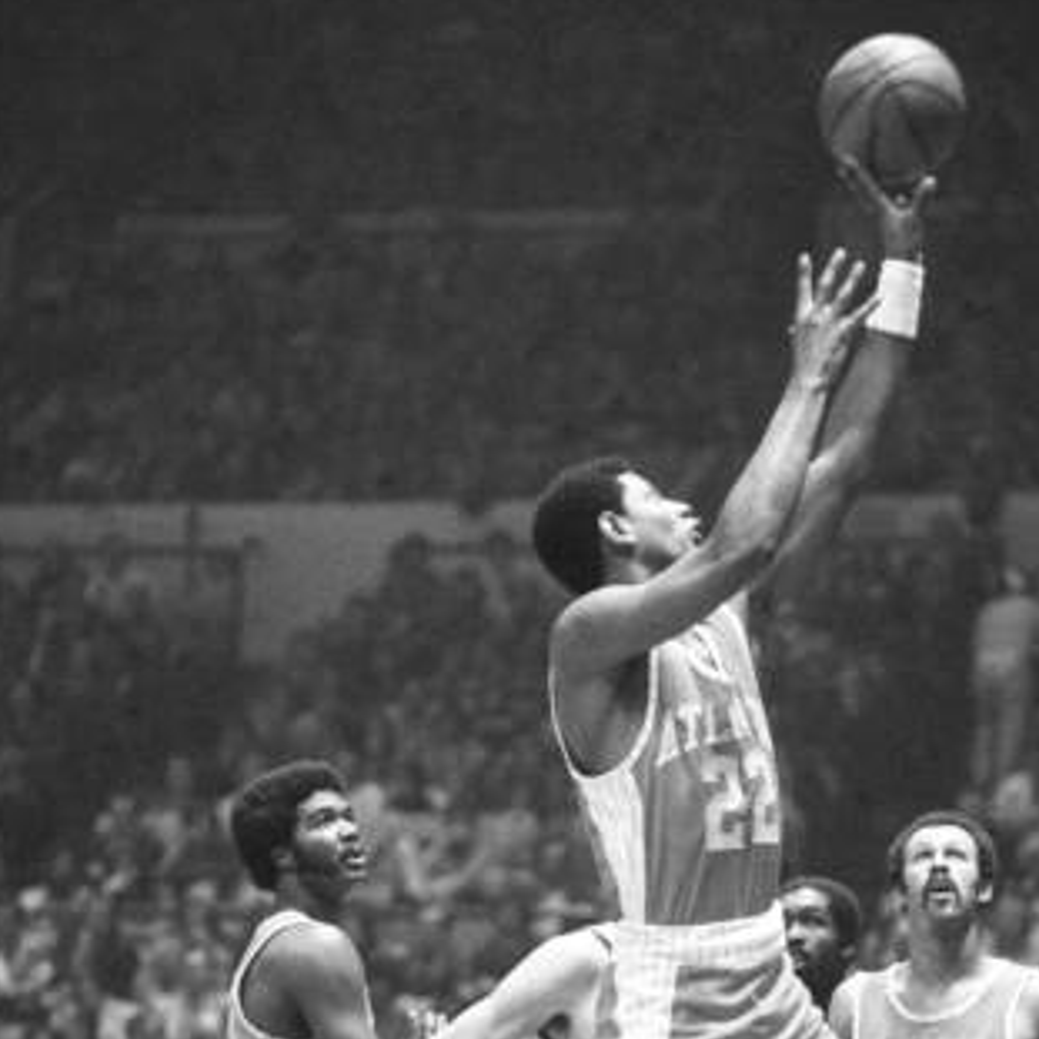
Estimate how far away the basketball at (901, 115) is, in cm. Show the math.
Edge pixels: (891, 32), (891, 197)
Real size ≈ 31.0 cm
Size in pixels = 197 − 32 = 165 px
Focal length ≈ 3360 px
Distance from the camera = focal length × real size ÷ size in pixels = 3360 × 31.0 ÷ 165 = 631.3 cm
